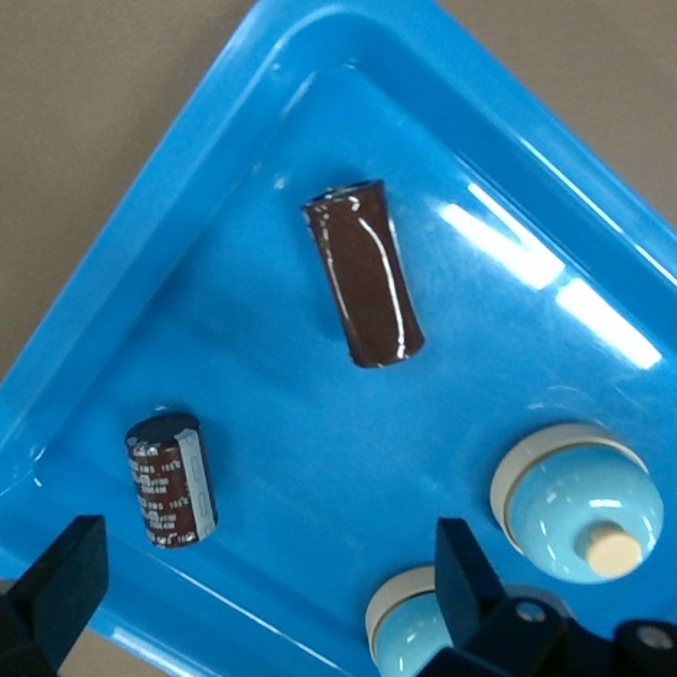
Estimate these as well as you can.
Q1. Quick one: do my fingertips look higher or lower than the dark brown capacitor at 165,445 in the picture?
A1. Lower.

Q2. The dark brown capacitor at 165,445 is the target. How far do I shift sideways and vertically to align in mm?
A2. left by 42, up by 18

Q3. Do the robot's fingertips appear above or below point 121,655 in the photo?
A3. Above.

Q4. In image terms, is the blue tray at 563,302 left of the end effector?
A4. No.

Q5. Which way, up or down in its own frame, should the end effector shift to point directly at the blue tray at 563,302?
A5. up

